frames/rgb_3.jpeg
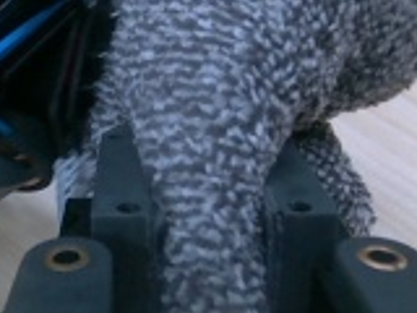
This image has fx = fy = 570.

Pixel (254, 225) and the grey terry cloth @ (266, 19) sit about 3.1 centimetres from each other.
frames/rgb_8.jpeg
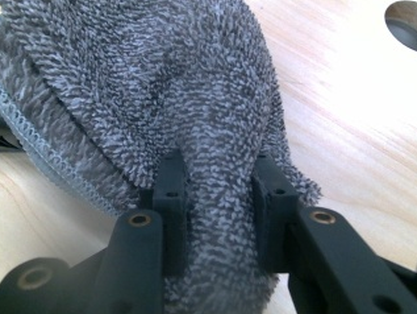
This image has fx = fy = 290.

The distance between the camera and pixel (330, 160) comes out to 16.3 centimetres.
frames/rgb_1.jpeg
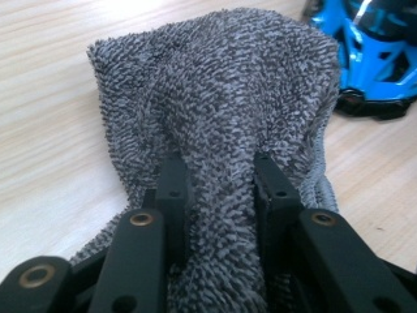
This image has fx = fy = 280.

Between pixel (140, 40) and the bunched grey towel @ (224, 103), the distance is 4.1 centimetres.
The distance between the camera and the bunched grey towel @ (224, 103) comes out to 8.4 centimetres.
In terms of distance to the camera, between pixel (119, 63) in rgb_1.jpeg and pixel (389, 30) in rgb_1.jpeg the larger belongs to pixel (389, 30) in rgb_1.jpeg.
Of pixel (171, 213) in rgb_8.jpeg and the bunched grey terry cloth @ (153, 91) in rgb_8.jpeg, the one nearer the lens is pixel (171, 213) in rgb_8.jpeg.
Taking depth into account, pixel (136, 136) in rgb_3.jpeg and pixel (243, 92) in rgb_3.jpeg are 1.7 centimetres apart.
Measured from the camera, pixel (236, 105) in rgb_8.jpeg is 9.5 centimetres away.
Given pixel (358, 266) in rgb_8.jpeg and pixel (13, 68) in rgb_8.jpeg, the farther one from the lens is pixel (13, 68) in rgb_8.jpeg.
